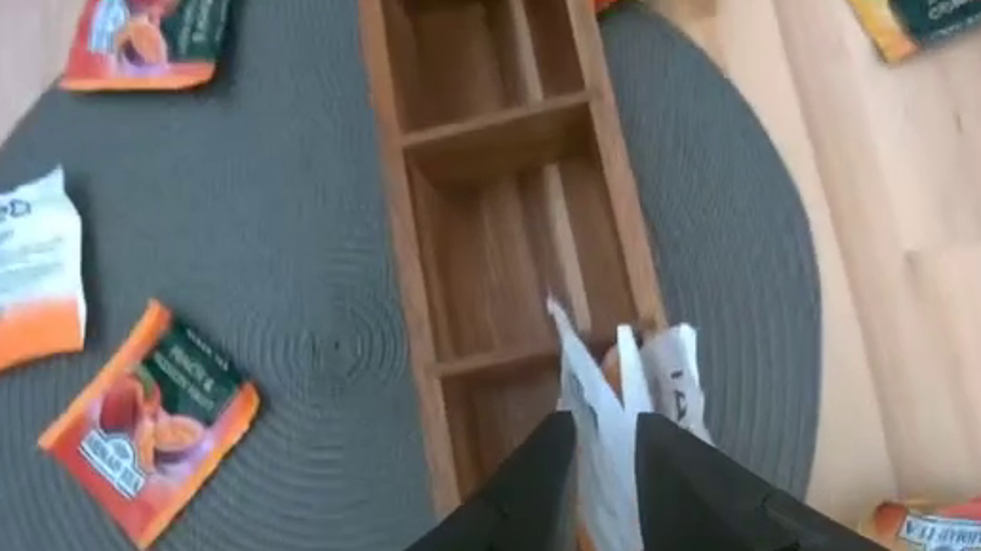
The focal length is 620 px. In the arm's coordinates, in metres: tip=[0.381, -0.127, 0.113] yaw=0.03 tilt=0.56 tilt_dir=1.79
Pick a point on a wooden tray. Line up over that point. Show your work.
Wooden tray: pixel (507, 174)
Going straight down, the gripper lands at: (620, 447)
Error right in the image ≈ -0.040 m
Error up in the image ≈ 0.102 m
Image right, in the arm's axes = (cos(yaw), sin(yaw)) = (cos(0.03), sin(0.03)) = (1.000, 0.030)
Image up, in the arm's axes = (-sin(yaw), cos(yaw)) = (-0.030, 1.000)
Move = error right · image right + error up · image up = -0.040 · (1.000, 0.030) + 0.102 · (-0.030, 1.000) = (-0.043, 0.101) m
Target = tip + move = (0.381, -0.127) + (-0.043, 0.101) = (0.338, -0.026) m
Length of the move = √((-0.043)² + 0.101²) = 0.110 m
Lined up already (within 0.02 m)? 0.110 ≥ 0.02, so no
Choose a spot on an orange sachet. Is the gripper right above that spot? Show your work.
Orange sachet: pixel (143, 435)
Going straight down, the gripper lands at: (620, 447)
Error right in the image ≈ -0.186 m
Error up in the image ≈ 0.005 m
Image right, in the arm's axes = (cos(yaw), sin(yaw)) = (cos(0.03), sin(0.03)) = (1.000, 0.030)
Image up, in the arm's axes = (-sin(yaw), cos(yaw)) = (-0.030, 1.000)
Move = error right · image right + error up · image up = -0.186 · (1.000, 0.030) + 0.005 · (-0.030, 1.000) = (-0.186, -0.001) m
Target = tip + move = (0.381, -0.127) + (-0.186, -0.001) = (0.195, -0.128) m
Length of the move = √((-0.186)² + (-0.001)²) = 0.186 m
Lined up (within 0.02 m)? 0.186 ≥ 0.02, so no
